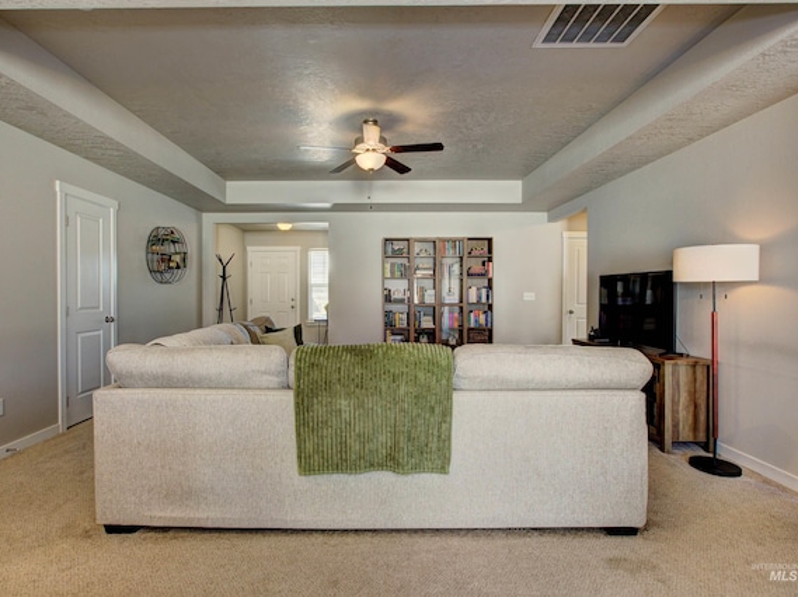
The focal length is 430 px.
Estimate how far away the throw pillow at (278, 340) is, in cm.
343.9
